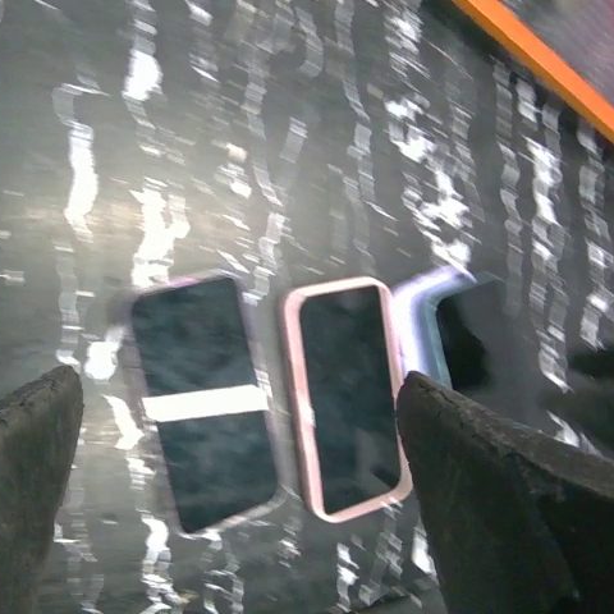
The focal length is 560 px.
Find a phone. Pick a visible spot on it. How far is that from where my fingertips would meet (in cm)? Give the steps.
Where the fingertips would meet: pixel (238, 378), depth ~ 14.9 cm
Phone: pixel (338, 322), depth ~ 35.4 cm
Forward = object depth - fingertip depth = 35.4 - 14.9 = 20.5 cm
Right of the fingertips ~ 6.1 cm
Down from the fingertips ~ -1.1 cm
Total distance = sqrt(forward**2 + right**2 + down**2) = sqrt(20.5**2 + 6.1**2 + (-1.1)**2) = 21.4 cm
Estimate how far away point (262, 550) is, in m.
0.351
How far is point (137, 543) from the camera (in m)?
0.319
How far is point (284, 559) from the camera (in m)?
0.357
